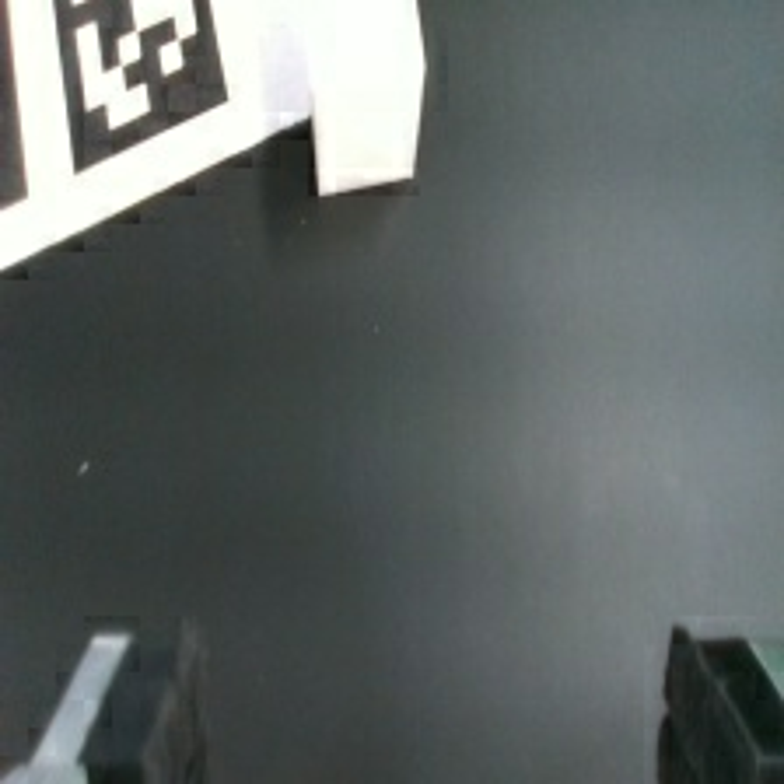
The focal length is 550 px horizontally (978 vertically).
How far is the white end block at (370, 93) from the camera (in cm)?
14.8
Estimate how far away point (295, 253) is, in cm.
16.8
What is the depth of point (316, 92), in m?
0.15
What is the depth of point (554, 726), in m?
0.14
